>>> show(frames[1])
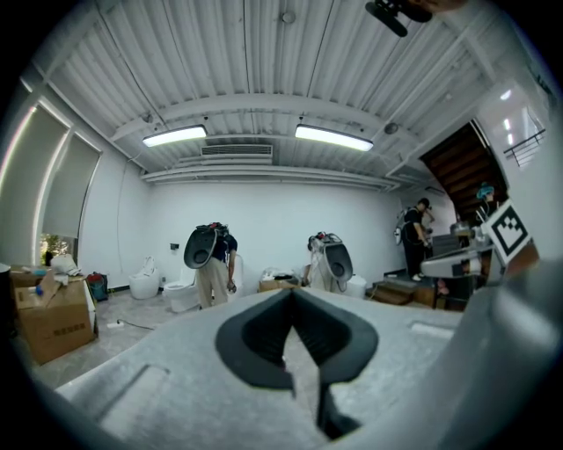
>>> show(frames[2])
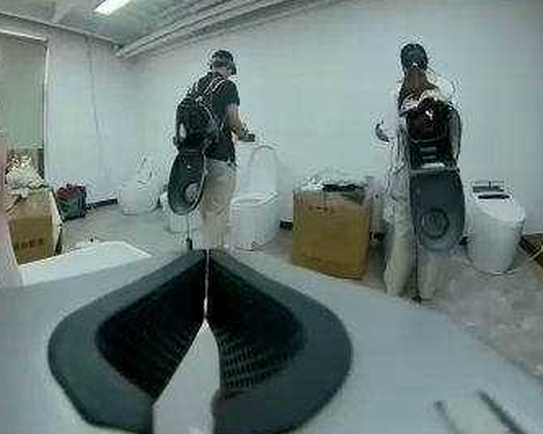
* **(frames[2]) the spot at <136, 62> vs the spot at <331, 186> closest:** The spot at <331, 186>
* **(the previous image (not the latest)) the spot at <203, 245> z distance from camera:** 122 centimetres
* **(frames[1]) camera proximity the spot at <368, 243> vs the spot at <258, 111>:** The spot at <258, 111>
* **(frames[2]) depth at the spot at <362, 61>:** 203 centimetres
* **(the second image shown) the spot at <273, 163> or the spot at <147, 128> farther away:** The spot at <147, 128>
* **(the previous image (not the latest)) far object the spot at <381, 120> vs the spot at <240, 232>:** The spot at <240, 232>
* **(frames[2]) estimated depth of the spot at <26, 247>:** 140 centimetres
